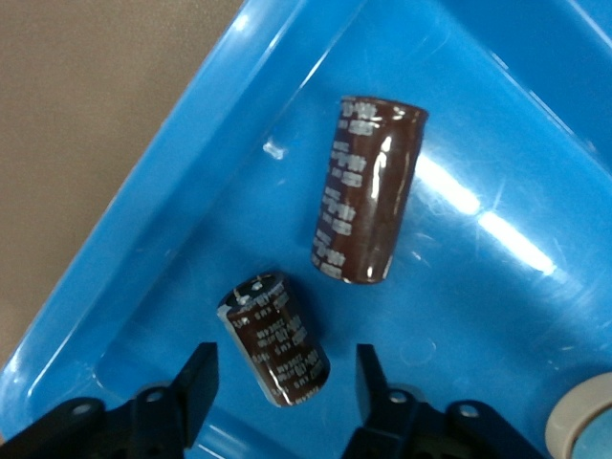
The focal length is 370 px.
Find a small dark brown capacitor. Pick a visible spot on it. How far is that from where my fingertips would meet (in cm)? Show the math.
Where the fingertips would meet: at (285, 373), depth ≈ 16.4 cm
Small dark brown capacitor: at (277, 340), depth ≈ 13.4 cm
Ahead = object depth − fingertip depth = 13.4 − 16.4 = -3.0 cm
Right of the fingertips ≈ -0.1 cm
Down from the fingertips ≈ -2.3 cm
Straight-line distance = √(ahead² + right² + down²) = √((-3.0)² + (-0.1)² + (-2.3)²) = 3.8 cm
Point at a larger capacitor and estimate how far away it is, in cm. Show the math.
Position in the image: (368, 191)
Opposite edges: (347, 282), (386, 100)
Apparent size = √((386 − 347)² + (282 − 100)²) = 186 px
True size ≈ 6.3 cm
Depth = focal length × true size ÷ apparent size = 370 × 6.3 ÷ 186 = 12.5 cm
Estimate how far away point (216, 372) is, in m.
0.16
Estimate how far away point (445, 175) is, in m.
0.15
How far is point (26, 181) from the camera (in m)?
0.15
